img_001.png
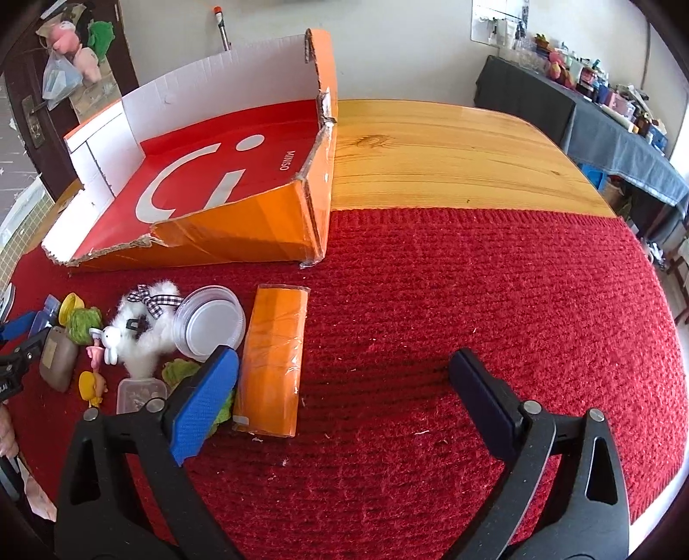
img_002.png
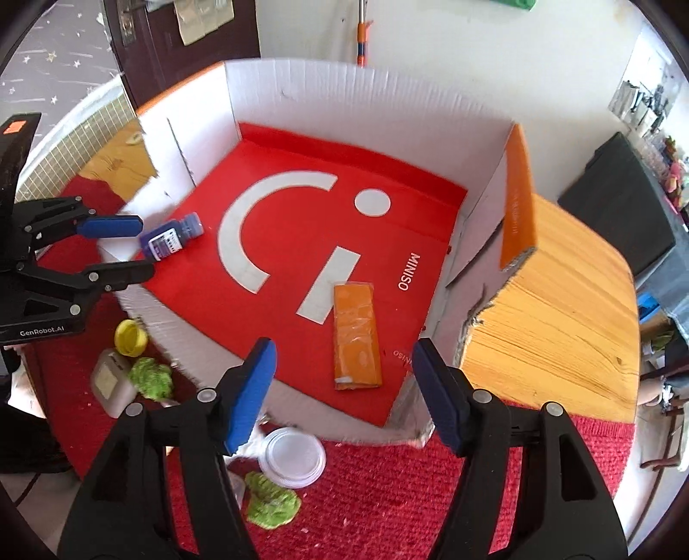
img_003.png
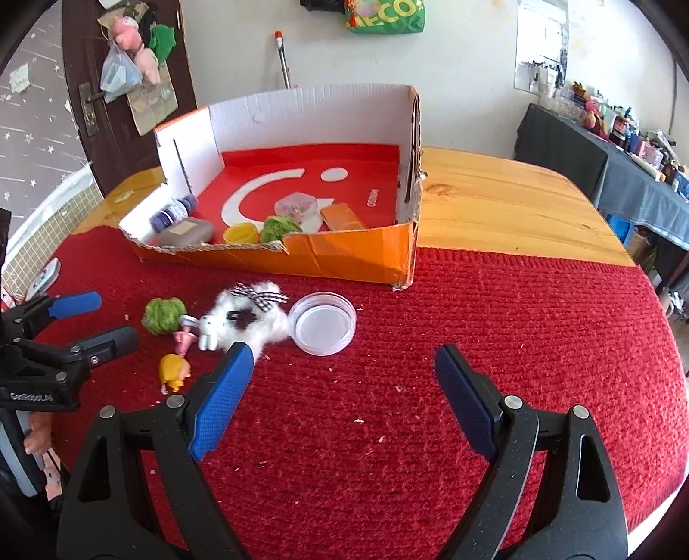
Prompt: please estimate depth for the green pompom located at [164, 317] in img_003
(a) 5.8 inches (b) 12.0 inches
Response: (a)

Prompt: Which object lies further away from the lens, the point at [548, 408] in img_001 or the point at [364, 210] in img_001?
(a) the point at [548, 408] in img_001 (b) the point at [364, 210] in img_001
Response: (b)

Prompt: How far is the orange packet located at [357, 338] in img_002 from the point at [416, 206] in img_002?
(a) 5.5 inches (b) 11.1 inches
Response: (a)

